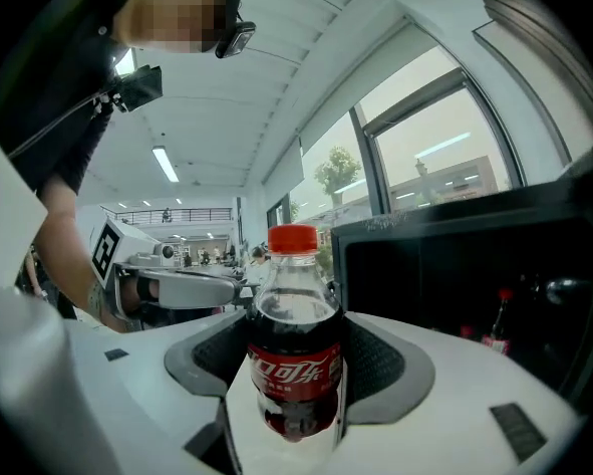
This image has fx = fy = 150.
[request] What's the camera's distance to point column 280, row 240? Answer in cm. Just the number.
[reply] 9.0
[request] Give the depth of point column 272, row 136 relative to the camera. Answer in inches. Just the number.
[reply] 75.7
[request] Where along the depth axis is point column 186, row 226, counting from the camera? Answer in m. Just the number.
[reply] 3.612
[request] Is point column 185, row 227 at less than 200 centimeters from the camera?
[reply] No.
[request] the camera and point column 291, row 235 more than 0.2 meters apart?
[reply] No.
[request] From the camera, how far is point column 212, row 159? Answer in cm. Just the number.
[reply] 252.6
